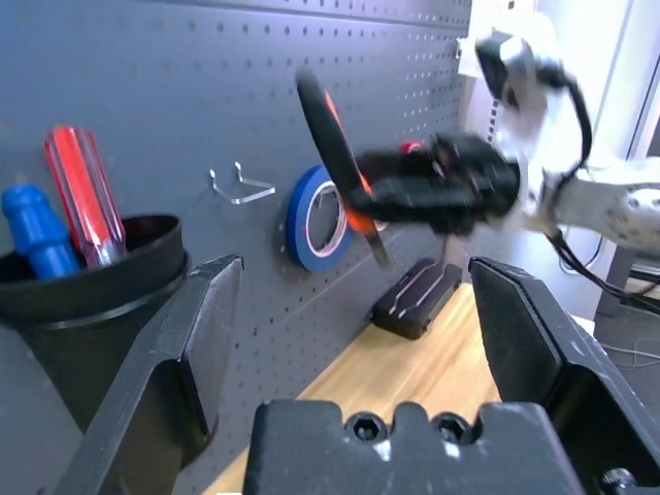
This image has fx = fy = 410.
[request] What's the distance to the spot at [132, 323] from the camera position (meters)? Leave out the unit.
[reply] 0.168
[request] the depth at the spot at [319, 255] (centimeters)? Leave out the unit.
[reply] 43.5
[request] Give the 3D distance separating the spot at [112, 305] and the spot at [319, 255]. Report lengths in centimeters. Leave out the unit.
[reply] 28.4
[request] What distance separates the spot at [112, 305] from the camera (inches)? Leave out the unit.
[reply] 6.4
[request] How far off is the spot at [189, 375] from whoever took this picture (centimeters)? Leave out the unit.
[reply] 8.2
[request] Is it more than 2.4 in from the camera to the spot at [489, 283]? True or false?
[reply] True.
